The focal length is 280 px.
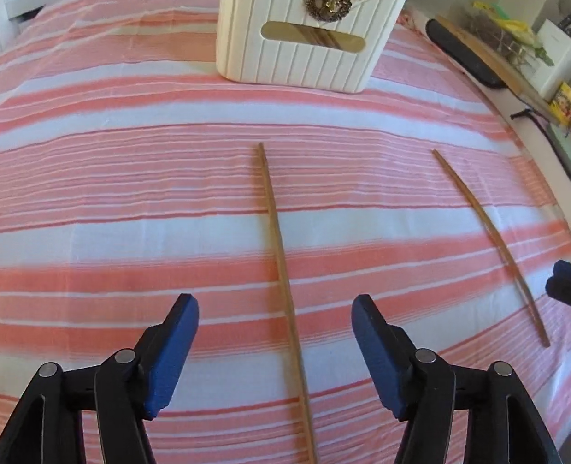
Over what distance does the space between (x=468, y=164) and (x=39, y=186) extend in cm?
39.3

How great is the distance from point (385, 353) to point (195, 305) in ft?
0.25

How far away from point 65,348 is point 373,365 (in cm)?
14.4

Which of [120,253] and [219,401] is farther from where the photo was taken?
[120,253]

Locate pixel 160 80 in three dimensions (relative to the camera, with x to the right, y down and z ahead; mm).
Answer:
(-112, -137, 213)

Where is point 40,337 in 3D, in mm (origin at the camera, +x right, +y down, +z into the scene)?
(-129, 58, 102)

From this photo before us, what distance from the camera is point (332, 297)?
0.15 m

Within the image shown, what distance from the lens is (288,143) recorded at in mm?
205

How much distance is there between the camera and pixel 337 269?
163 mm

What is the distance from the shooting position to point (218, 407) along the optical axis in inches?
4.45

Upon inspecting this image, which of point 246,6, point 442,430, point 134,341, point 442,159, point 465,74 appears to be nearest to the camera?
point 442,430

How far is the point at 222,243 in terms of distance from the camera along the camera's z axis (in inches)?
6.11

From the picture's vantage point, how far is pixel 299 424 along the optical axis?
117 mm

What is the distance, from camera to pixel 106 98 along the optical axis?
19.0cm

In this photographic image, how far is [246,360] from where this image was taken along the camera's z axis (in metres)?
0.13

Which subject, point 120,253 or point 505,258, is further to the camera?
point 505,258

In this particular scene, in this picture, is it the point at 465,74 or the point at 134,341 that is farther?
the point at 465,74

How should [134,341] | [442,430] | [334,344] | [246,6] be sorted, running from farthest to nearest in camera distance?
[246,6] → [334,344] → [134,341] → [442,430]

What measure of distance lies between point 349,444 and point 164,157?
20.6cm

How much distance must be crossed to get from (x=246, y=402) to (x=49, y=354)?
10.7 cm

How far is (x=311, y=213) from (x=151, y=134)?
0.417ft

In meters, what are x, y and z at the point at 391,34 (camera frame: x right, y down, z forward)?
(0.209, -0.376, 0.424)

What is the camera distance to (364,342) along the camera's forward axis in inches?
3.89
